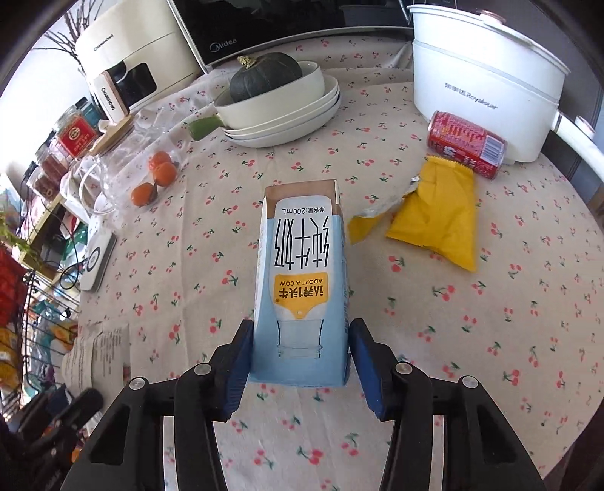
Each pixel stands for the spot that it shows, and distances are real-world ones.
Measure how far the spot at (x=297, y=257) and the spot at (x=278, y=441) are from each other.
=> 126 millimetres
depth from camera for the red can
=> Roughly 164 millimetres from the viewpoint.
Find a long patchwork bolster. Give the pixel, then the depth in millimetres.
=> I don't see a long patchwork bolster.
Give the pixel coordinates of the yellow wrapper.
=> (x=438, y=219)
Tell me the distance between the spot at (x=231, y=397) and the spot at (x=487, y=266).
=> Just about 190 millimetres.
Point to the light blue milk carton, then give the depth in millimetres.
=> (x=300, y=280), 108 millimetres
